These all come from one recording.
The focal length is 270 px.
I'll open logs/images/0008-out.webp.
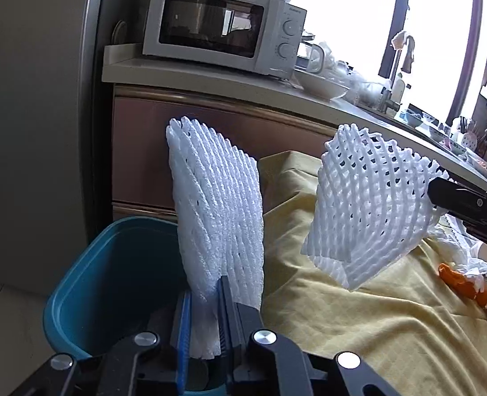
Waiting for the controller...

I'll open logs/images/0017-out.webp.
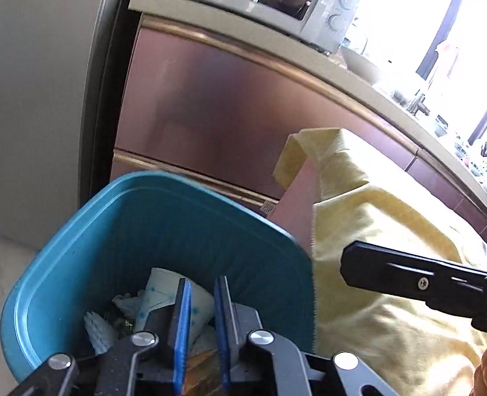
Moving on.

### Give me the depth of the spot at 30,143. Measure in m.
Around 0.451 meters

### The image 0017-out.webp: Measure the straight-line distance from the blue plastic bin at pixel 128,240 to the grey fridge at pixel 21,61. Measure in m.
Around 0.435 meters

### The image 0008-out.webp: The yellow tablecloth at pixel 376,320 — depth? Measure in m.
Around 0.205 meters

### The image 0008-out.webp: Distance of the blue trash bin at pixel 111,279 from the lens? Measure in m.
Around 0.302 meters

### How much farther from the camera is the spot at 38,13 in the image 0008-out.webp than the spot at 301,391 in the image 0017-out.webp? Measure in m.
0.277 meters

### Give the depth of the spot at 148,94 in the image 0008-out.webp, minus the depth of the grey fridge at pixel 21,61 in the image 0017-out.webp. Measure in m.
0.219 meters

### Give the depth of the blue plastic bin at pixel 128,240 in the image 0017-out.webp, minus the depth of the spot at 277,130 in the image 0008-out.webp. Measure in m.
-0.413 meters

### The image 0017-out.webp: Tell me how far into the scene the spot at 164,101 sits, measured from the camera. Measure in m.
Around 0.525 meters

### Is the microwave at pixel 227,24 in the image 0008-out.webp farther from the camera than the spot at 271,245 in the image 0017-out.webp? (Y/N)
Y

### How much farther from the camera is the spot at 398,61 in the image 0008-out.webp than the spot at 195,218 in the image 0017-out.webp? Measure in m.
0.732 meters

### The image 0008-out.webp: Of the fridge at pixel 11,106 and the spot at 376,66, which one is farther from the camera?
The spot at 376,66

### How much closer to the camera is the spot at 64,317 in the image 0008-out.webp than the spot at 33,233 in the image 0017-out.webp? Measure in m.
0.431 meters

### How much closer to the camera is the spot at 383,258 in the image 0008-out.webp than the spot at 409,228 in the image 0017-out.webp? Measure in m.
0.077 meters

